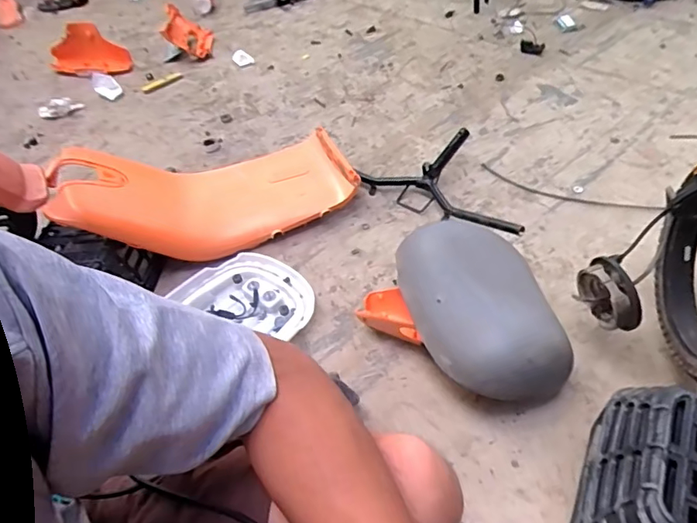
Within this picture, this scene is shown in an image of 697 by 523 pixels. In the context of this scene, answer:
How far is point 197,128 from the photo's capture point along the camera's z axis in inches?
56.18

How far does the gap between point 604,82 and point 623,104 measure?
130mm

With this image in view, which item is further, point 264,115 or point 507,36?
point 507,36

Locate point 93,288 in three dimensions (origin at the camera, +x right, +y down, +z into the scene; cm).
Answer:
(-13.5, 1.4, 27.0)

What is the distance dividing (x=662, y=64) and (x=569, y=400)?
1266mm

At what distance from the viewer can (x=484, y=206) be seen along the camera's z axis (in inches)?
47.94

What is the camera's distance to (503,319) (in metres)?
0.832

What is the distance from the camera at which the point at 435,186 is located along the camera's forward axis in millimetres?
1217

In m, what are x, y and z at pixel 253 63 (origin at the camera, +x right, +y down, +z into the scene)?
(-0.298, -0.622, 1.605)

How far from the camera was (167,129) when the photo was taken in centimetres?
142.5

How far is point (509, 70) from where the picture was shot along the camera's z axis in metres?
1.587

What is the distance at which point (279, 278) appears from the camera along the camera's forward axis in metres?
1.054

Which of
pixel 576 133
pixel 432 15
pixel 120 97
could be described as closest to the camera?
pixel 576 133

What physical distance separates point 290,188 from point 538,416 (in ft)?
2.329

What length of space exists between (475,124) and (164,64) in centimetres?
97.9

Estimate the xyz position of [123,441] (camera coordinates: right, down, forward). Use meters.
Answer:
(-0.126, 0.101, 0.287)

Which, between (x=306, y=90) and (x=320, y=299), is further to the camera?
(x=306, y=90)

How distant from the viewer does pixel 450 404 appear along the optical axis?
0.897m

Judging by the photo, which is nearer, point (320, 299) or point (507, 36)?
point (320, 299)

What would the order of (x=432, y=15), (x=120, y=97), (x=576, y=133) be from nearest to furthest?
(x=576, y=133) < (x=120, y=97) < (x=432, y=15)

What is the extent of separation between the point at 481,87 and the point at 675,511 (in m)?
1.273

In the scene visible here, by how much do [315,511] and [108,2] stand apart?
2115 mm

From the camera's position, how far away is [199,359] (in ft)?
1.030
